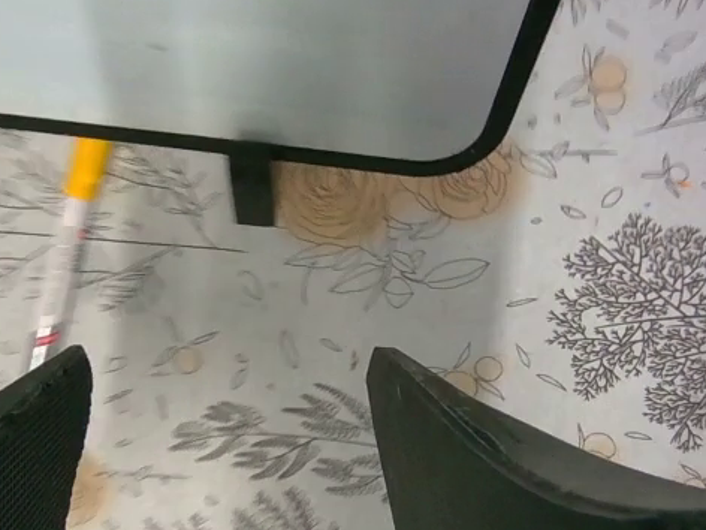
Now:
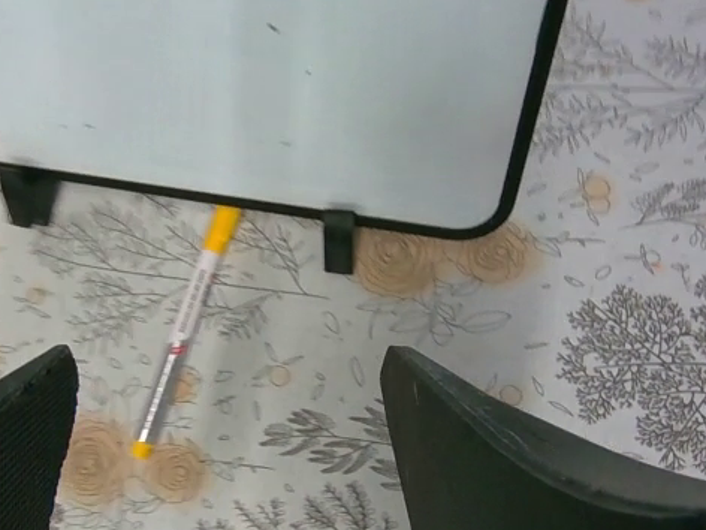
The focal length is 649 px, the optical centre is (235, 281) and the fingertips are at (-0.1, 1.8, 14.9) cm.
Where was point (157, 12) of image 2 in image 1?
out of view
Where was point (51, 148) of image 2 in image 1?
out of view
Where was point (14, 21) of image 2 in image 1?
out of view
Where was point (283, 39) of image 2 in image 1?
out of view
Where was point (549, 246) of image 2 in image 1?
[541, 163]
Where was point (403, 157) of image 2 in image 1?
[343, 63]
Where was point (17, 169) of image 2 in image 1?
out of view
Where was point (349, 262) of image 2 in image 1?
[269, 207]
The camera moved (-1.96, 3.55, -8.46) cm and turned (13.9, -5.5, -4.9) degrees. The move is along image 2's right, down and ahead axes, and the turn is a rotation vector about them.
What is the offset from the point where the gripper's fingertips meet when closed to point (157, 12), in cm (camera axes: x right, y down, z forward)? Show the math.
Same point in image 1: out of view, so can't triangulate
Estimated depth ~ 23.7 cm
Right of the camera = (x - centre x) * depth / focal length = (157 - 235) * 23.7 / 649 = -2.8 cm
Down from the camera = (y - centre y) * depth / focal length = (12 - 281) * 23.7 / 649 = -9.8 cm
From the fingertips = (right, down, depth) - fingertips = (-2.8, -9.8, 23.7) - (-0.1, 1.8, 14.9) = (-2.7, -11.6, 8.8) cm
If I closed now, would that point be between the fingertips? no
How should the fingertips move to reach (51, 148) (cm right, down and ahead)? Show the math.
Same point in image 1: out of view, so can't triangulate
Estimated depth ~ 30.2 cm
Right of the camera = (x - centre x) * depth / focal length = (51 - 235) * 30.2 / 649 = -8.6 cm
Down from the camera = (y - centre y) * depth / focal length = (148 - 281) * 30.2 / 649 = -6.2 cm
From the fingertips = (right, down, depth) - fingertips = (-8.6, -6.2, 30.2) - (-0.1, 1.8, 14.9) = (-8.5, -8.0, 15.3) cm
If I closed now, would that point be between the fingertips? no
